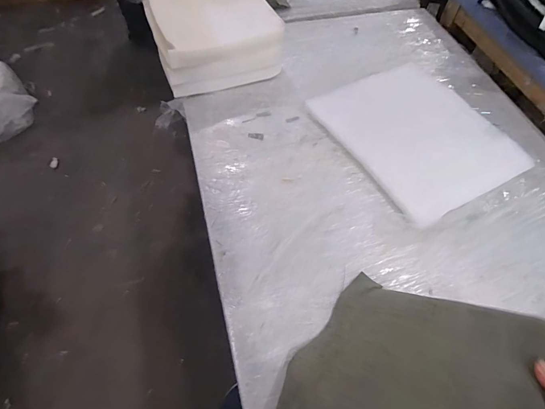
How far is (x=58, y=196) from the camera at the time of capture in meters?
1.684

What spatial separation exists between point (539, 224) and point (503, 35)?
81.0 centimetres

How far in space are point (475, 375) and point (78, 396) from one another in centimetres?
140.1

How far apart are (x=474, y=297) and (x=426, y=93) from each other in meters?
0.731

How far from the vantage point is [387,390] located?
20.08 inches

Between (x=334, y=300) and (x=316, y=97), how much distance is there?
730 millimetres

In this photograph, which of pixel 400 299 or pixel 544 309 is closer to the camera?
pixel 400 299

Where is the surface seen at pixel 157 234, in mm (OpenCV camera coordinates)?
(-564, 147, 1614)

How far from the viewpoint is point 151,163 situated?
177.2cm

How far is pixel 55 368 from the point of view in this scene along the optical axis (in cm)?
128.3

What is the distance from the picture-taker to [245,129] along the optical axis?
3.577 feet

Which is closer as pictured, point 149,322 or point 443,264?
point 443,264

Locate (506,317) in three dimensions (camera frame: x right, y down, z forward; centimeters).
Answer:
(39.2, 19.0, 52.0)

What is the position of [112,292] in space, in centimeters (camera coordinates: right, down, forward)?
(-71.4, 39.4, 147.4)

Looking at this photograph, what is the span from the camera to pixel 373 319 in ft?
2.182

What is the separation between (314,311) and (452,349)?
0.326 m

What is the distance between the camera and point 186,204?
167.7 cm

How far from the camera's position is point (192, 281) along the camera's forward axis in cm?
156.9

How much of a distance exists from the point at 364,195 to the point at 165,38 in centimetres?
81.9

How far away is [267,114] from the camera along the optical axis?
1136 mm

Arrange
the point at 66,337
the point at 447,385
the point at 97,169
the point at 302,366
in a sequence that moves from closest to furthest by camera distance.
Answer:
the point at 447,385 < the point at 302,366 < the point at 66,337 < the point at 97,169

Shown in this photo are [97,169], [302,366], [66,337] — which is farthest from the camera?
[97,169]

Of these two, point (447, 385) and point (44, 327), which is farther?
point (44, 327)
